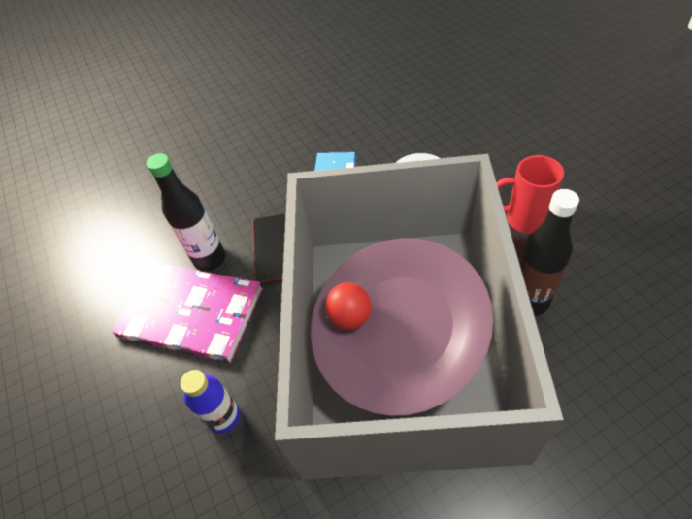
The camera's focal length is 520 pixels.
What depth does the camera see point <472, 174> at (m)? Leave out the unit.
0.777
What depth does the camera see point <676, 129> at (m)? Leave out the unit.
0.989
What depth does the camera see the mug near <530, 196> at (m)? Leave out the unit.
0.813
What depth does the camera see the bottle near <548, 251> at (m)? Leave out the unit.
0.668
